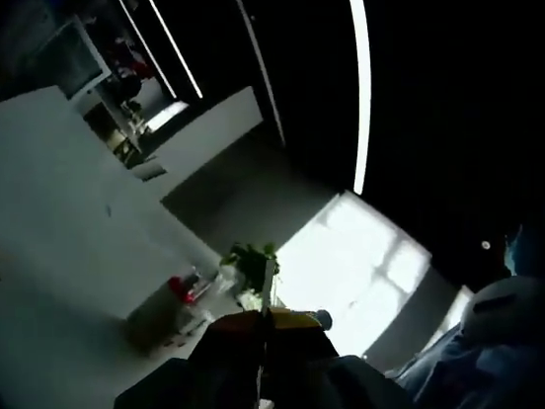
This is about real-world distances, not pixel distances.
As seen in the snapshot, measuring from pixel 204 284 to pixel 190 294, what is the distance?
0.088 feet

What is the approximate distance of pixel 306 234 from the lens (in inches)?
110.76

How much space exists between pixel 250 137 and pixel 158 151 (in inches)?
81.45

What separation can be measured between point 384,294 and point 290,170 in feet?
7.747

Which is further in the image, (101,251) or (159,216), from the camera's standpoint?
(159,216)

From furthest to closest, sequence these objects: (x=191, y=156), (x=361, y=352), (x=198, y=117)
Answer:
(x=191, y=156), (x=198, y=117), (x=361, y=352)

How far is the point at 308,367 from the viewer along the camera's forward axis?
0.051 metres

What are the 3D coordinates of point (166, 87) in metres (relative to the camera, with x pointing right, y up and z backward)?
(-2.569, 2.929, -4.102)

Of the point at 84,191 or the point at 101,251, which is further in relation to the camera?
the point at 84,191

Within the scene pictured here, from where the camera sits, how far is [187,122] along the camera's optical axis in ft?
8.600

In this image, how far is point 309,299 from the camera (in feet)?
7.574

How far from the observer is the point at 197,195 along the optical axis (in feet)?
11.272

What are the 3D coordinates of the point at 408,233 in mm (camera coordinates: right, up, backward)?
(1952, -395, -2526)

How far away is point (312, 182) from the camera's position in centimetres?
322.4

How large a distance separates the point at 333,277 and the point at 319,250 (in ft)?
1.328

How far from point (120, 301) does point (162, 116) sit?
5259 mm

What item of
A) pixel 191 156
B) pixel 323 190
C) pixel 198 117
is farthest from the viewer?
pixel 323 190

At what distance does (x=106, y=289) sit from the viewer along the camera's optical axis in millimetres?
240

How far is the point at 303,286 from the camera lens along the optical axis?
242.2 cm

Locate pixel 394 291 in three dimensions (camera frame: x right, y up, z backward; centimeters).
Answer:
(154.0, -106.7, -213.0)

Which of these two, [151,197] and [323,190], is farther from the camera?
[323,190]

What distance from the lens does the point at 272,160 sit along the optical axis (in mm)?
3637

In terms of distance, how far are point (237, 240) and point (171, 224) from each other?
6.029 feet
